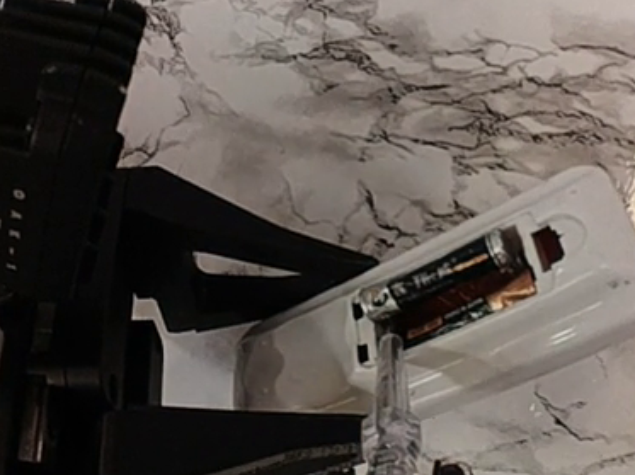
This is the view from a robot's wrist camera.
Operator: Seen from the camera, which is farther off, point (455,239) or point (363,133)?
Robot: point (363,133)
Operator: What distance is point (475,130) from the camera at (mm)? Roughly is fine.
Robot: 242
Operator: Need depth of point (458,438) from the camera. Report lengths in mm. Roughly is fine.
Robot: 212
